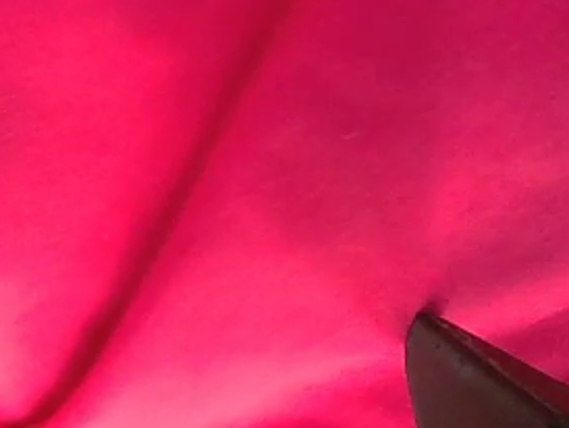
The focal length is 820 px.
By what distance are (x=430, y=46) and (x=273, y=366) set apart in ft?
0.235

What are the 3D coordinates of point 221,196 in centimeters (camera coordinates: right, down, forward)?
(-1.1, -0.3, 14.2)

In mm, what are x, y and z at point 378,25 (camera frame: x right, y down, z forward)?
(14, -28, 124)

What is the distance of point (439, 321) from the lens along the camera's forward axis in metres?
0.148

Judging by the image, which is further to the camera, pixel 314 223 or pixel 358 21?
pixel 314 223

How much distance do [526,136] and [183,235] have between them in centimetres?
6.0

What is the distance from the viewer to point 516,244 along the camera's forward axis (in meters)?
0.149

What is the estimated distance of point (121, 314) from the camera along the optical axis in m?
0.163

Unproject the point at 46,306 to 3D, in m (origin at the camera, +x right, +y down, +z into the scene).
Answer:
(-0.048, 0.019, 0.161)

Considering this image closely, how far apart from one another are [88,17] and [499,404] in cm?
8.3

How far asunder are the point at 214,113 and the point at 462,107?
4.0cm

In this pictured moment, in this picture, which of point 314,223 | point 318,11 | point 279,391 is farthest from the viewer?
point 279,391

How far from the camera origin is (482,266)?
0.152 metres

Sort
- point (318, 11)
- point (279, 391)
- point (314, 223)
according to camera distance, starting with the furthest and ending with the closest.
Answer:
point (279, 391) > point (314, 223) > point (318, 11)

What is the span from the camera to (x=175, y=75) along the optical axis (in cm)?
13.2

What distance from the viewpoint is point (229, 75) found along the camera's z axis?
132mm

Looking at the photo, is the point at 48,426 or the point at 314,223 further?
the point at 48,426

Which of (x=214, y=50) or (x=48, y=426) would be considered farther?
(x=48, y=426)

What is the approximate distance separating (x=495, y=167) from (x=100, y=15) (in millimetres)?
69

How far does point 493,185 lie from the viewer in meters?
0.142

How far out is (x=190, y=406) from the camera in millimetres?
171

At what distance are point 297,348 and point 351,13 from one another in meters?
0.068

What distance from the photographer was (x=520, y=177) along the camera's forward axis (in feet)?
0.464
